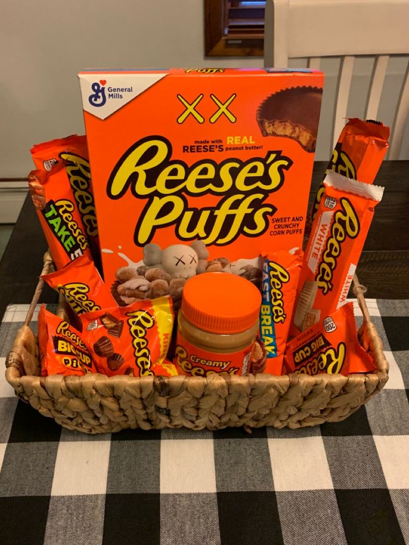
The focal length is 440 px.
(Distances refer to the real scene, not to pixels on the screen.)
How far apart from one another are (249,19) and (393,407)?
1.34m

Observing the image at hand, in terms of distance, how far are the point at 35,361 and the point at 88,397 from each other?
93mm

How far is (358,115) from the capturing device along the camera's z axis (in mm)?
1624

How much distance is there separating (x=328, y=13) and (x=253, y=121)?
1.90 feet

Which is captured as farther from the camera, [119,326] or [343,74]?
[343,74]

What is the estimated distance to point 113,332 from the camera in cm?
53

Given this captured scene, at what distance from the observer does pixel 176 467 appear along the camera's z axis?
1.61 ft

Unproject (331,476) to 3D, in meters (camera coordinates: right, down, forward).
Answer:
(0.14, 0.23, 0.49)

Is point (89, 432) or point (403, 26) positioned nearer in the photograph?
point (89, 432)

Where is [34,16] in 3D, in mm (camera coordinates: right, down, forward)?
(-545, -822, 1439)

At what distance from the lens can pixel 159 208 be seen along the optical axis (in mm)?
549

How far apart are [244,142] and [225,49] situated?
1119mm

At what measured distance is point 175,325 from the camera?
1.84 feet

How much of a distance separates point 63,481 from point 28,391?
12cm

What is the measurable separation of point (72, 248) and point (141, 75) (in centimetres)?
23

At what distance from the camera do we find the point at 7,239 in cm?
192

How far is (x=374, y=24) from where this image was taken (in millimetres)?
947

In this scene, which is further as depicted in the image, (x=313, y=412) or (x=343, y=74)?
(x=343, y=74)

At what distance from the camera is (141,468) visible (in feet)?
1.60

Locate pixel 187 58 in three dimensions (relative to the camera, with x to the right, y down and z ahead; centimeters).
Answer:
(-6, -72, 151)

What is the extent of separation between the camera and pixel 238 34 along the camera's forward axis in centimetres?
145

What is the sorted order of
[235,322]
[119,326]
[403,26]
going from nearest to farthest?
[235,322], [119,326], [403,26]

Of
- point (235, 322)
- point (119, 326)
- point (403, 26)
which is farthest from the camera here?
point (403, 26)
